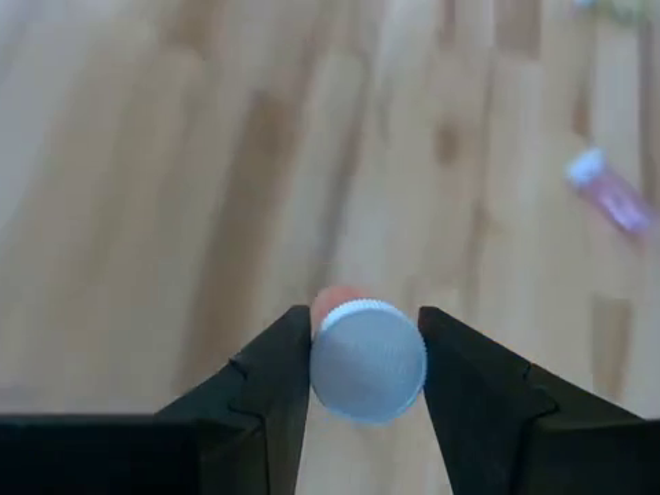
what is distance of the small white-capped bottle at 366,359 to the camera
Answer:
3.7 in
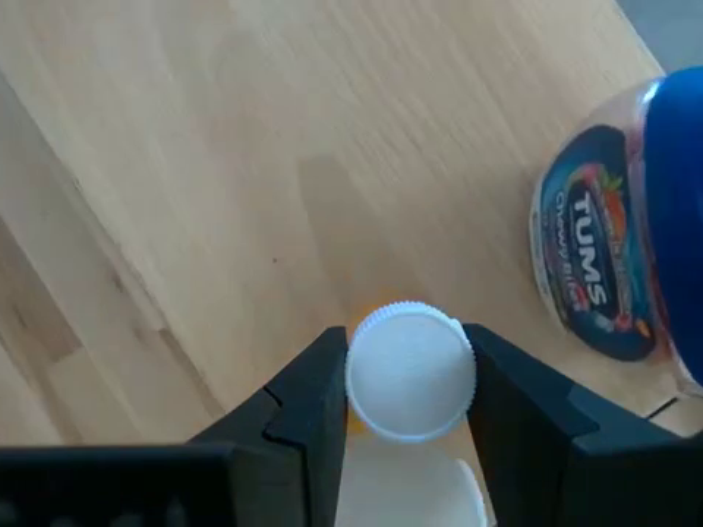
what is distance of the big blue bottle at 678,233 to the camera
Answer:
3.4 in
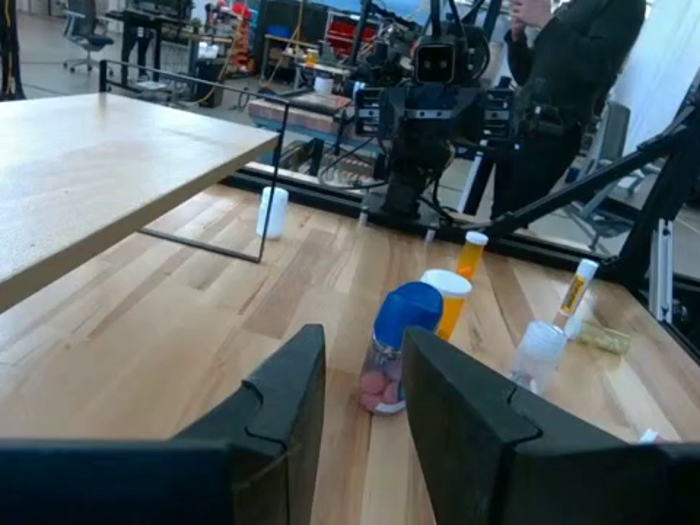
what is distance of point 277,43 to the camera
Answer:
141.0 in
